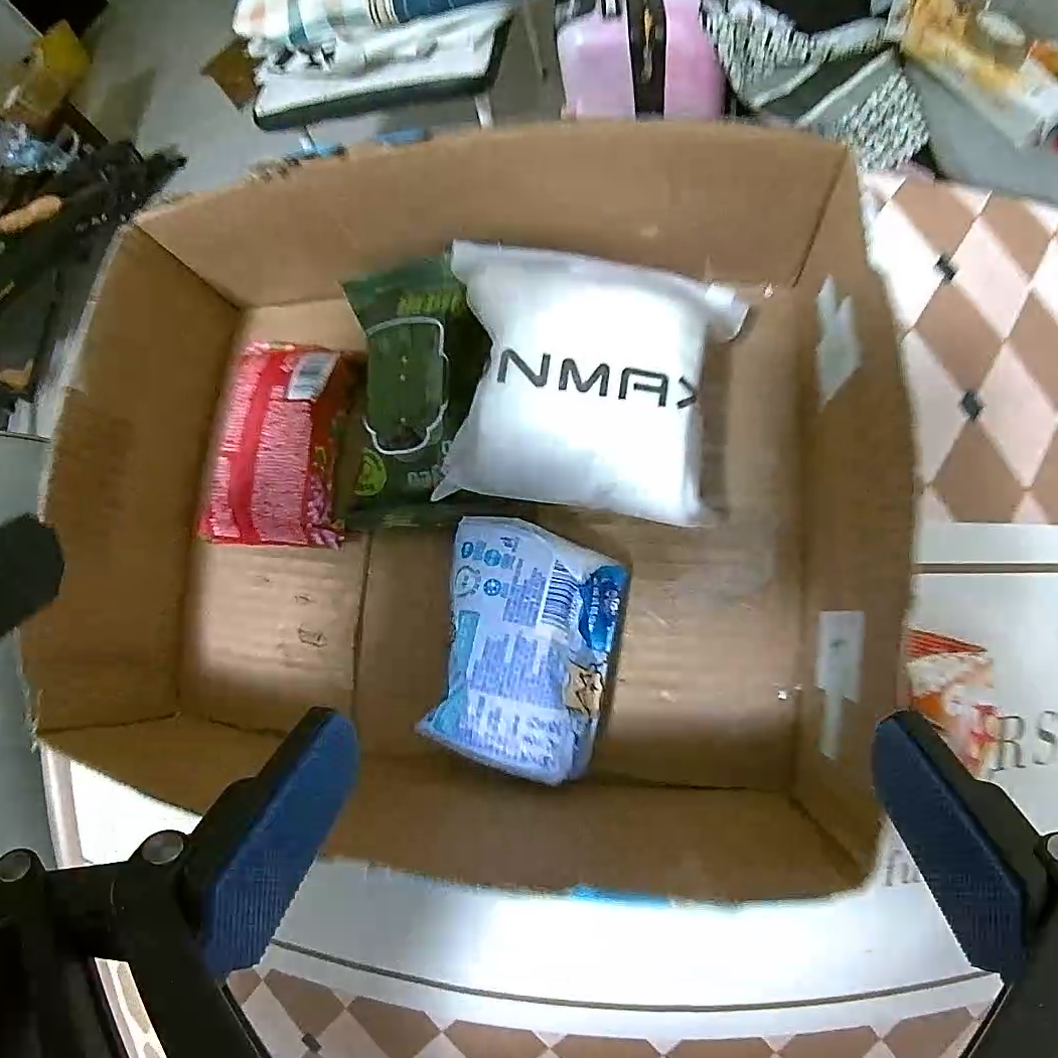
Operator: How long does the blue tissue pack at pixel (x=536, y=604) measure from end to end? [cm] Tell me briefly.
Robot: 9.0 cm, roughly.
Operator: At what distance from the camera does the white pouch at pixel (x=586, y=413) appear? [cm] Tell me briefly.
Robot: Roughly 21.1 cm from the viewpoint.
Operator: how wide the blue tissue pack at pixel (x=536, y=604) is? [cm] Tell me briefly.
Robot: Around 6.1 cm, I'd say.
